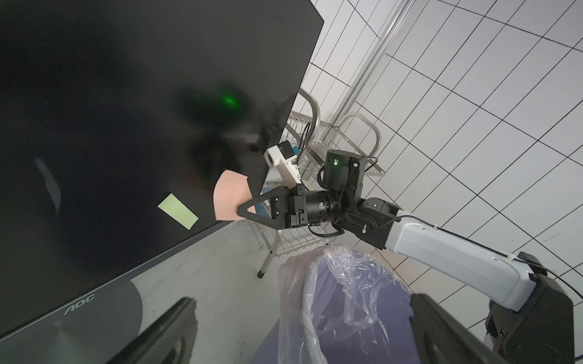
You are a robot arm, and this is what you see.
Check if the pink sticky note is closer to camera than the spot at column 333, row 99.
Answer: Yes.
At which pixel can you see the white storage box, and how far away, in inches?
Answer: Not found.
Which lies at a shorter distance from the camera: the spot at column 207, row 291 or the spot at column 164, row 243?
Answer: The spot at column 164, row 243.
Compute the depth of the spot at column 511, row 233 in camera coordinates.
Answer: Roughly 21.7 inches.
